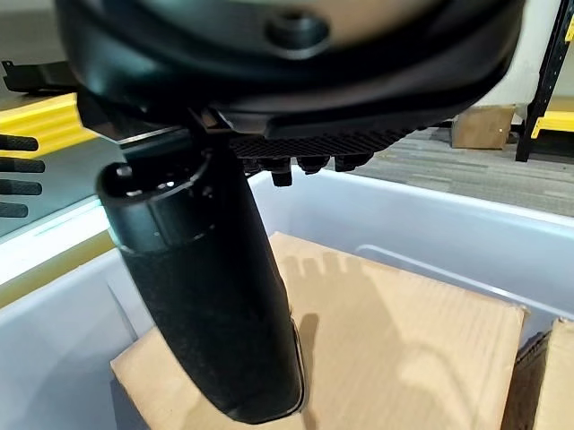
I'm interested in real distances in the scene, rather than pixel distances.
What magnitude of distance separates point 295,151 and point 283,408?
8.5 cm

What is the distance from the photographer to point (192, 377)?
0.258 feet

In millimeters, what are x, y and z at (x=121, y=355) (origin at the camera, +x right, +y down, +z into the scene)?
(-164, 131, 271)

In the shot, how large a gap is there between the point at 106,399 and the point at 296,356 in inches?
11.30

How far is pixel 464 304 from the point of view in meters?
0.239

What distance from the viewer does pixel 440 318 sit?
0.232 m

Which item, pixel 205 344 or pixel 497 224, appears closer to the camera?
pixel 205 344

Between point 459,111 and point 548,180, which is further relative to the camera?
point 548,180

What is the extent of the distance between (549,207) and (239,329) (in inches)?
51.19

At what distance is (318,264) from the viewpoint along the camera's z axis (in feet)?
1.012

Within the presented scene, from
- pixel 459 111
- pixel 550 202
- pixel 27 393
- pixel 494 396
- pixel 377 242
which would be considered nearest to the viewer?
pixel 459 111

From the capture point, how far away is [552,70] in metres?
1.094

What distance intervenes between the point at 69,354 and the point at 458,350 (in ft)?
1.091

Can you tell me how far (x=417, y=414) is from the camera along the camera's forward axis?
182mm

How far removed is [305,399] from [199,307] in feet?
0.588

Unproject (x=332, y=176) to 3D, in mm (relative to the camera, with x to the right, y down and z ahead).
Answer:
(59, -61, 343)

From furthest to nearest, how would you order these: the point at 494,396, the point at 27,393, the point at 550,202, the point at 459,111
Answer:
the point at 550,202 → the point at 27,393 → the point at 494,396 → the point at 459,111

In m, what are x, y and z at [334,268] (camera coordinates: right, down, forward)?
(0.053, 0.049, 0.299)

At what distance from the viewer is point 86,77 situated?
47 millimetres

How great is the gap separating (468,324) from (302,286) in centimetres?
14.9

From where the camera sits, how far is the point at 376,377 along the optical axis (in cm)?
20.5

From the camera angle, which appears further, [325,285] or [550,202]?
[550,202]

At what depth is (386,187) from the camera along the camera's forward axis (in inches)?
11.95
